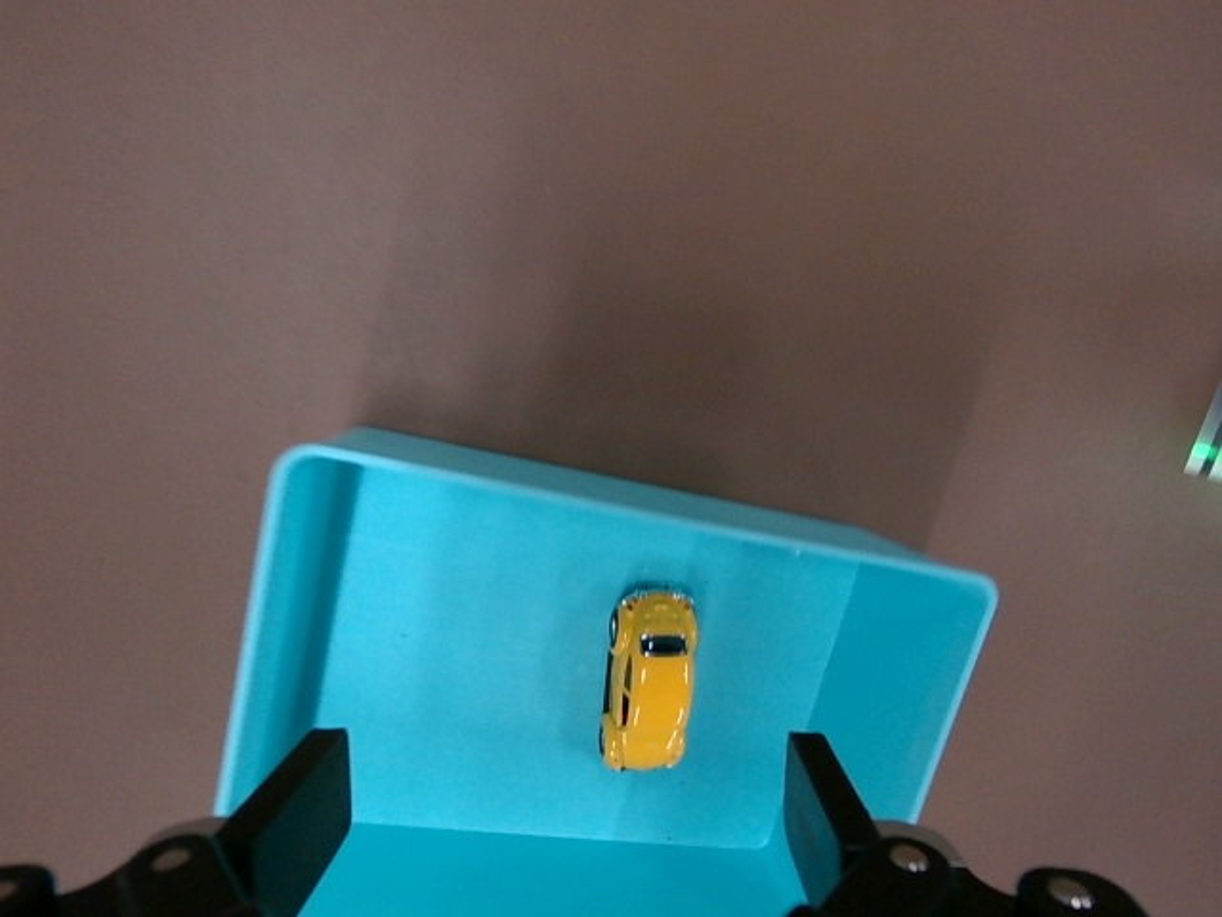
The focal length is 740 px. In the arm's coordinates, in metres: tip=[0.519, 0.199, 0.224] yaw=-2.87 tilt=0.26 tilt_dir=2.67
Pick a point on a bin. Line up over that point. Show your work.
Bin: at (287, 631)
Where the gripper would land: (511, 473)
Error right in the picture ≈ -0.106 m
Error up in the picture ≈ -0.052 m
Picture right, in the arm's axes = (cos(yaw), sin(yaw)) = (cos(-2.87), sin(-2.87)) = (-0.963, -0.268)
Picture up, in the arm's axes = (-sin(yaw), cos(yaw)) = (0.268, -0.963)
Move = error right × picture right + error up × picture up = -0.106 × (-0.963, -0.268) + (-0.052) × (0.268, -0.963) = (0.088, 0.078) m
Target = tip + move = (0.519, 0.199) + (0.088, 0.078) = (0.607, 0.277) m
Distance to move = √(0.088² + 0.078²) = 0.118 m
Lined up before the move (within 0.02 m)? 0.118 ≥ 0.02, so no
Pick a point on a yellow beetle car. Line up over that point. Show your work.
Yellow beetle car: at (650, 681)
Where the gripper would land: (511, 473)
Error right in the picture ≈ 0.065 m
Error up in the picture ≈ -0.107 m
Picture right, in the arm's axes = (cos(yaw), sin(yaw)) = (cos(-2.87), sin(-2.87)) = (-0.963, -0.268)
Picture up, in the arm's axes = (-sin(yaw), cos(yaw)) = (0.268, -0.963)
Move = error right × picture right + error up × picture up = 0.065 × (-0.963, -0.268) + (-0.107) × (0.268, -0.963) = (-0.091, 0.086) m
Target = tip + move = (0.519, 0.199) + (-0.091, 0.086) = (0.428, 0.285) m
Distance to move = √((-0.091)² + 0.086²) = 0.125 m
Lined up before the move (within 0.02 m)? 0.125 ≥ 0.02, so no
